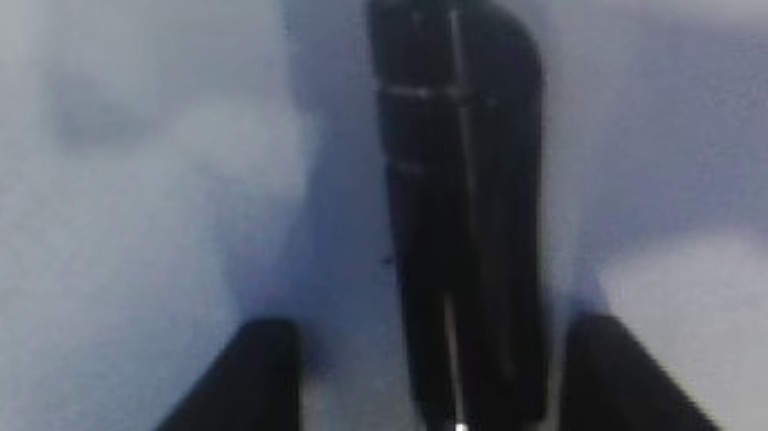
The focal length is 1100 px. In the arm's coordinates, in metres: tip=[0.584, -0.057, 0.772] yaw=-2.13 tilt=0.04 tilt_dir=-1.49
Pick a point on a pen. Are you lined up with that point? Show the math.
Pen: pixel (456, 63)
Going straight down, the gripper lands at: (431, 396)
Error right in the picture ≈ 0.001 m
Error up in the picture ≈ 0.041 m
Picture right, in the arm's axes = (cos(yaw), sin(yaw)) = (cos(-2.13), sin(-2.13)) = (-0.531, -0.848)
Picture up, in the arm's axes = (-sin(yaw), cos(yaw)) = (0.848, -0.531)
Move = error right × picture right + error up × picture up = 0.001 × (-0.531, -0.848) + 0.041 × (0.848, -0.531) = (0.034, -0.023) m
New position = tip + move = (0.584, -0.057) + (0.034, -0.023) = (0.618, -0.080) m
Length of the move = √(0.034² + (-0.023)²) = 0.041 m
Lined up (within 0.02 m)? 0.041 ≥ 0.02, so no
